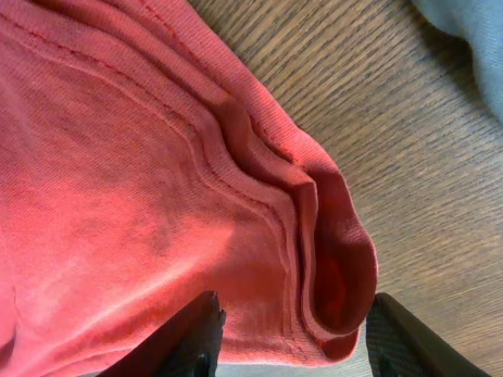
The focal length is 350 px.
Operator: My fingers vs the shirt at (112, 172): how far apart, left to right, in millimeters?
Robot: 63 mm to the left.
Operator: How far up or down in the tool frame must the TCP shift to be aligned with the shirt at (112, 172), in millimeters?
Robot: 23 mm up.
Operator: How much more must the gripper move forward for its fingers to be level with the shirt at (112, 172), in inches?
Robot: 1.5 in.
